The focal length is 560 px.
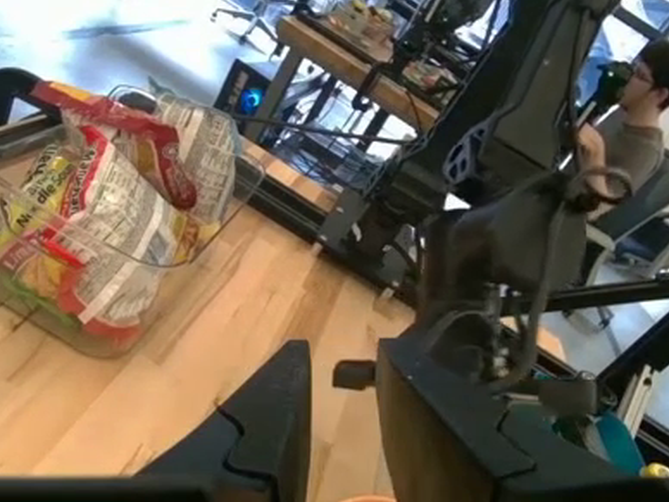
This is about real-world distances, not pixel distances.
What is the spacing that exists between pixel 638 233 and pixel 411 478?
12.071ft

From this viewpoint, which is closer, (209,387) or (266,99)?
(209,387)

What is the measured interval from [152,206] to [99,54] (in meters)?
3.157

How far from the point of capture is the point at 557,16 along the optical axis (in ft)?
1.508

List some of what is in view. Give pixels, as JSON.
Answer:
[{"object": "seated person", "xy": [650, 125]}]

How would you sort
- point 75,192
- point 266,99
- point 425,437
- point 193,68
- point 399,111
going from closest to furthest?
point 425,437 → point 75,192 → point 399,111 → point 266,99 → point 193,68

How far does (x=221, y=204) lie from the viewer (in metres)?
0.550

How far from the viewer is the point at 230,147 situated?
0.536 metres

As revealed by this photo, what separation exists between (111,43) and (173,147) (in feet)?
11.006

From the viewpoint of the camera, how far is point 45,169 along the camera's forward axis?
0.427 m

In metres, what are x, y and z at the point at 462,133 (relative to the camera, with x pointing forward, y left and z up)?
(0.631, -0.141, 0.129)

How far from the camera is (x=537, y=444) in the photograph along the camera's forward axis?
0.066 m

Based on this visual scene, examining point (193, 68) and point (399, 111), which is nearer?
point (399, 111)

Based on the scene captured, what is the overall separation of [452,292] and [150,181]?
25.9 cm

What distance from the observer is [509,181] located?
42.3 cm

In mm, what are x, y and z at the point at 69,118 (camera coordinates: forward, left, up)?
(431, 210, 105)

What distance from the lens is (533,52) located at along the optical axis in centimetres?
45.6

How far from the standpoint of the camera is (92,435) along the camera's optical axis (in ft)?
1.168
